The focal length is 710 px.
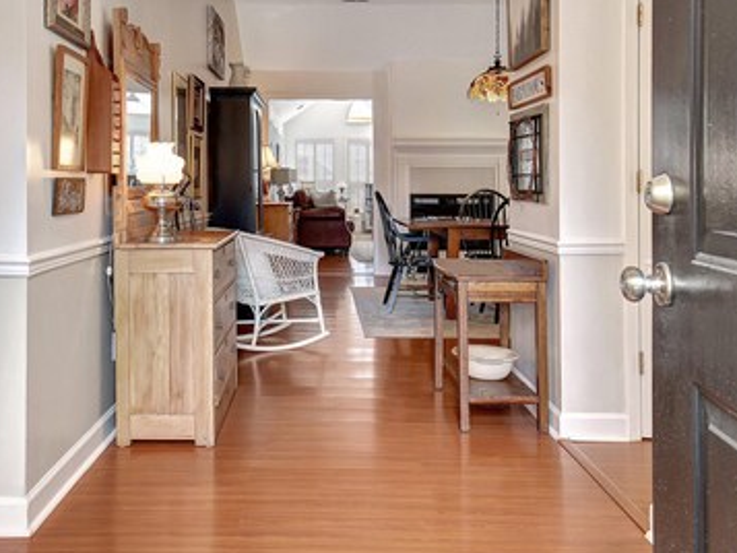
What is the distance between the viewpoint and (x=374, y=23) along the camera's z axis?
806 cm

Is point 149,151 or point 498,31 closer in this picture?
point 149,151

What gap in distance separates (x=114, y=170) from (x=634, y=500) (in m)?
2.40

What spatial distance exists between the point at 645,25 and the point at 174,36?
2.66 metres

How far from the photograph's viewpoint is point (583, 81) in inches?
126

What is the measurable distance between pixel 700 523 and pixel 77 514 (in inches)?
81.2

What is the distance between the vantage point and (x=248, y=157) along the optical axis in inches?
209

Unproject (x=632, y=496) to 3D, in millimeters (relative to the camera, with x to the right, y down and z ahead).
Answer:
(932, 776, 2699)

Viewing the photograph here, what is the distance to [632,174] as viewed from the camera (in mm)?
3269

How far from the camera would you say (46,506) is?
2.42m

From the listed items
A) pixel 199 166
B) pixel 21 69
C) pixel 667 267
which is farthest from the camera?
pixel 199 166

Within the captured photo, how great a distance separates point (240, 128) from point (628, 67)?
9.81 feet

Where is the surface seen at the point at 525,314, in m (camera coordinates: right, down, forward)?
(0.83, 0.20, 3.93)

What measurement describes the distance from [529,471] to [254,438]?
1.16 m

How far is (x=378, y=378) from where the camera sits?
422 centimetres

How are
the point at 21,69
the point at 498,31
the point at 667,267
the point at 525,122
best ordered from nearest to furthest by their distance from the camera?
the point at 667,267, the point at 21,69, the point at 525,122, the point at 498,31

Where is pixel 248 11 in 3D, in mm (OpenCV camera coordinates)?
(-1327, -2937, 7583)

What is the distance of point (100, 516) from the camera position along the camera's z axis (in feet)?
7.87

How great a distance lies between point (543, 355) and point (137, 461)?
1.87m

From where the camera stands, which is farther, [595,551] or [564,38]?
[564,38]

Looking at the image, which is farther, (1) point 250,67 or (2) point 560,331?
(1) point 250,67

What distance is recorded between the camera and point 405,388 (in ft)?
13.1

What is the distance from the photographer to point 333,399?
381cm
